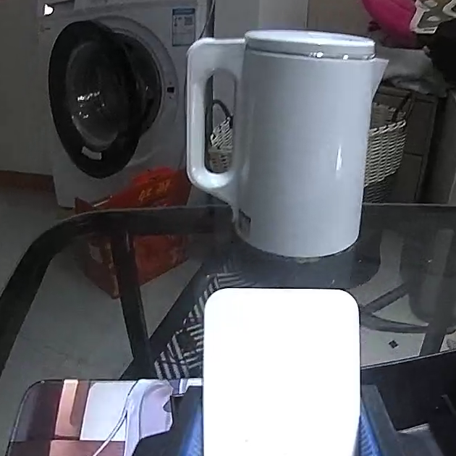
A list sorted from nearest to farthest from the camera puts the grey jug before the white block at <281, 423>. Is that order correct or wrong? -> Wrong
If they were matching objects, which would take up fewer pixels in this wrist-camera shot, the grey jug or the white block at <281, 423>? -> The grey jug
Would a gripper nudging the grey jug straight to the image's closest side edge push it left or right? -> Right
Using clock directions with 12 straight ahead, is the grey jug nearer 9 o'clock or 3 o'clock for someone in front of the camera facing it? -> 9 o'clock
